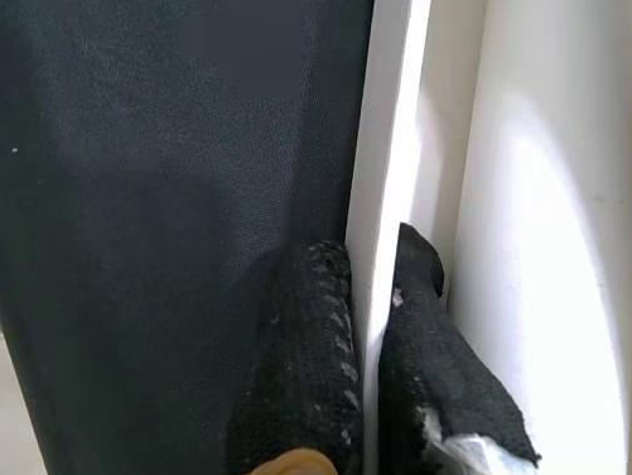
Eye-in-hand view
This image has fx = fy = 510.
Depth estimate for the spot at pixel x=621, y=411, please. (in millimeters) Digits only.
87
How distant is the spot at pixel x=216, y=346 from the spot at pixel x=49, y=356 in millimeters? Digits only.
35
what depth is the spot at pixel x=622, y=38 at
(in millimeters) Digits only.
95
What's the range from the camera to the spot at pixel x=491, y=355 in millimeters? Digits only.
87
